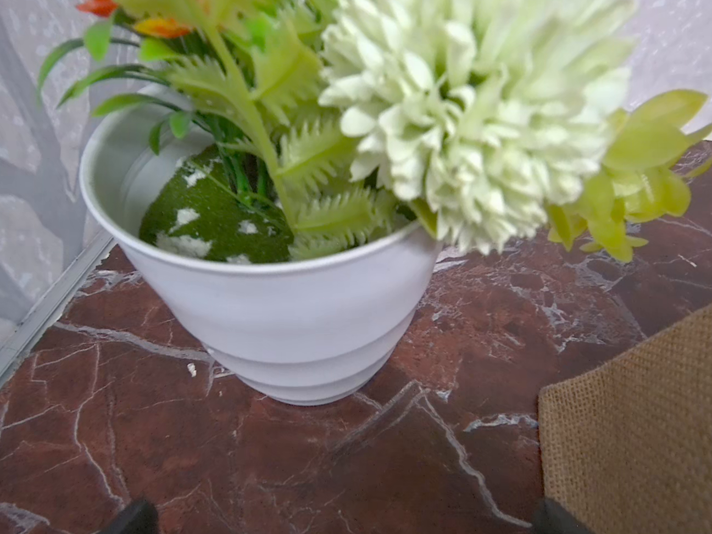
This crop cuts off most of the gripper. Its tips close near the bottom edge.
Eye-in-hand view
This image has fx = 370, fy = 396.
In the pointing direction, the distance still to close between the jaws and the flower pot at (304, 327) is 3.4 cm.
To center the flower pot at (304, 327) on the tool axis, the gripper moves 1.3 cm left and 3.4 cm up.
